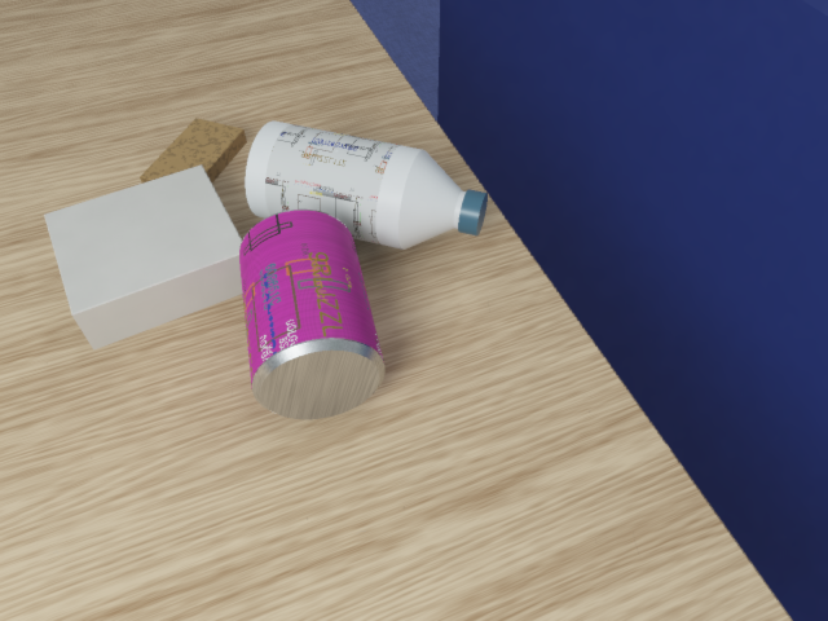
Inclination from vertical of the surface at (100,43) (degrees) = 90
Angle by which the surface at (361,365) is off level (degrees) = 90
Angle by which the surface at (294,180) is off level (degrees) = 52
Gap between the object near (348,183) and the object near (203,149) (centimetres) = 5.9
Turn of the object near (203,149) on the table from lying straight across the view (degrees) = 70
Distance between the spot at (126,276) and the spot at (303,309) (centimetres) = 14.1
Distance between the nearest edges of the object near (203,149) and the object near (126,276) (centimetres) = 0.5
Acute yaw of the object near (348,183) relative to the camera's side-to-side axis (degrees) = 18
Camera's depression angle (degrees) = 51
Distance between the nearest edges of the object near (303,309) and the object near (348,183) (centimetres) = 1.7
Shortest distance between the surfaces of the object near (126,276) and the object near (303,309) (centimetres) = 0.4
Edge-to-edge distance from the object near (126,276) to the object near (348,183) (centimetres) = 1.6
